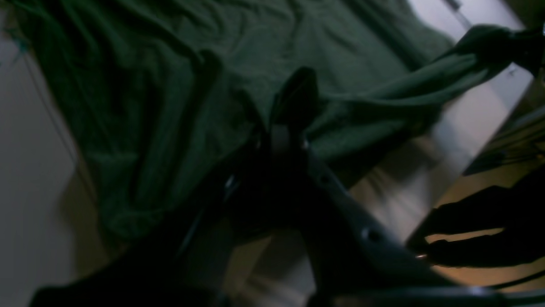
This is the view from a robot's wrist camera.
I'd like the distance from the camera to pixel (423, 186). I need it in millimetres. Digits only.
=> 314
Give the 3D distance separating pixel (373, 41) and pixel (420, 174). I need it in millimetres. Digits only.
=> 227
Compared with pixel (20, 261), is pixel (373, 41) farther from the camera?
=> Yes
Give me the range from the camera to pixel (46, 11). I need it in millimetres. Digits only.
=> 229
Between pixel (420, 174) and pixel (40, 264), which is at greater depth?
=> pixel (420, 174)
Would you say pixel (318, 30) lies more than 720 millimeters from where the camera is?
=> No
